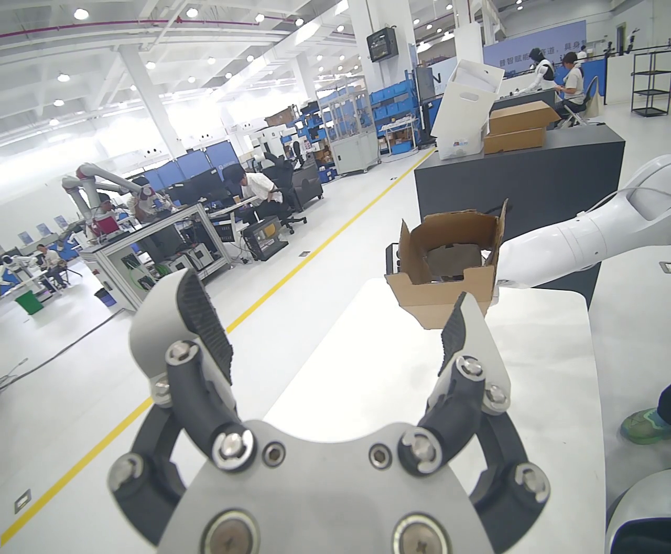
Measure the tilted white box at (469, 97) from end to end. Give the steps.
Actual span ~ 40.5 cm
Opposite edges: (451, 157), (481, 63)
Span in the image = sqrt((481 - 451)**2 + (157 - 63)**2) = 99 px
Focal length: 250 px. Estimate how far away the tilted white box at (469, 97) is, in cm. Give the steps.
Distance = focal length * actual span / span in the image = 250 * 40.5 / 99 = 102.3 cm
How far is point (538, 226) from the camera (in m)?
1.015
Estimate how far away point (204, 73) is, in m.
7.073
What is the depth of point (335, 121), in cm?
593.3
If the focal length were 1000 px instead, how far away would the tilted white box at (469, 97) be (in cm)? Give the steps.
Distance = focal length * actual span / span in the image = 1000 * 40.5 / 99 = 409.1 cm
